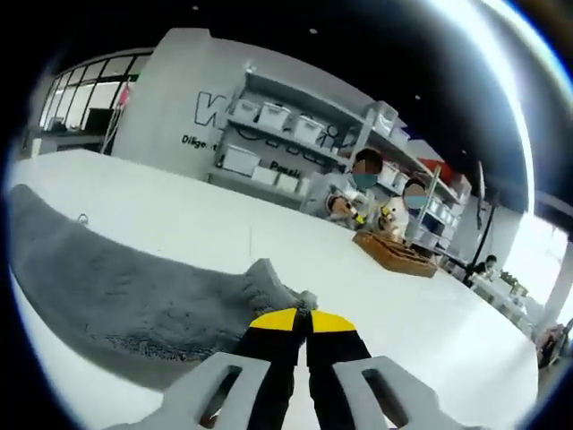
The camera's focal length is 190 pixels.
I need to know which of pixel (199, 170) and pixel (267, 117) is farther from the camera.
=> pixel (199, 170)
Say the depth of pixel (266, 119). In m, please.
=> 1.66 metres
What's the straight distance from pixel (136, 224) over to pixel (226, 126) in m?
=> 2.29 metres
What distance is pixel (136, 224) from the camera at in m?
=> 0.25 metres
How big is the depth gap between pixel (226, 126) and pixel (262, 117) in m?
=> 0.43 metres
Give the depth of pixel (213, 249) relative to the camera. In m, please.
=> 0.30 metres
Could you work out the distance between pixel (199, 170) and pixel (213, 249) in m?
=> 2.34 metres
